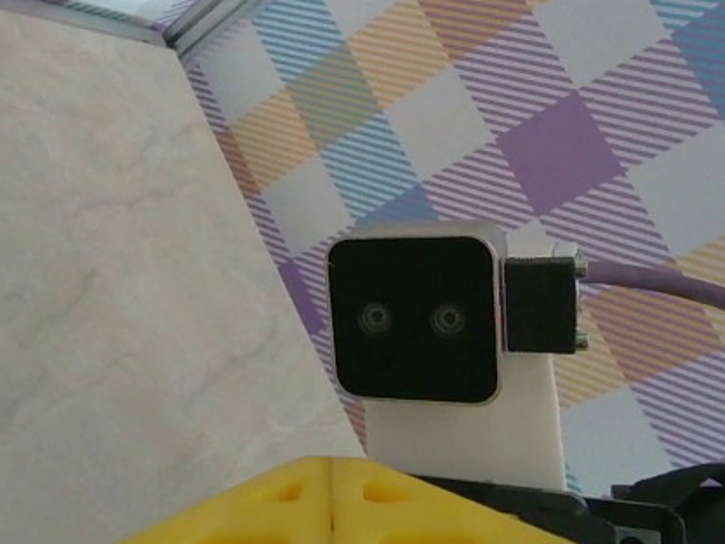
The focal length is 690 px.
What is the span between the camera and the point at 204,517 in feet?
0.241

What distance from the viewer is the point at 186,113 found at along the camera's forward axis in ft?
2.326

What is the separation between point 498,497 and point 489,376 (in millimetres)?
27

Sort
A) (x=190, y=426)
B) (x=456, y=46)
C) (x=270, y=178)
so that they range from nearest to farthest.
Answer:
(x=190, y=426) → (x=456, y=46) → (x=270, y=178)

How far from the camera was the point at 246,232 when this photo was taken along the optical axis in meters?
0.703

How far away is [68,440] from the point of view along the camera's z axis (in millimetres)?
429

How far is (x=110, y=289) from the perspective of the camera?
514 millimetres

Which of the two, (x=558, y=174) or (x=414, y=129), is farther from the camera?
(x=414, y=129)

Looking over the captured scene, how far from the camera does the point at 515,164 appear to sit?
2.186 ft

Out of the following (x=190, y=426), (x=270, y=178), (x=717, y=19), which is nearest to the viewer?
(x=190, y=426)

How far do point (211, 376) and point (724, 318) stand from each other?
0.446 meters

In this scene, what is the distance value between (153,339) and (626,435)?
1.449ft

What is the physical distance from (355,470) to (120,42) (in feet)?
2.226

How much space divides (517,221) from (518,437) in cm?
53.0

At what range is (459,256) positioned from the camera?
0.521 feet

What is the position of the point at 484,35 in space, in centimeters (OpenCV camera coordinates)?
(11.9, -23.2, 66.3)

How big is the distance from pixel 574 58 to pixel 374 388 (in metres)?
0.551

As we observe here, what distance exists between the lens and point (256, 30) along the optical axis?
2.517 ft

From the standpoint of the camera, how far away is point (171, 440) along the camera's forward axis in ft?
1.640

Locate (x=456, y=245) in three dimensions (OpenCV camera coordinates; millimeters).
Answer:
(21, -6, 158)

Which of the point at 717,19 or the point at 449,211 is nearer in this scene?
the point at 717,19

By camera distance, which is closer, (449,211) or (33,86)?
(33,86)

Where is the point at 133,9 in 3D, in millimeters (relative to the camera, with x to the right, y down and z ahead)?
(-248, -284, 711)
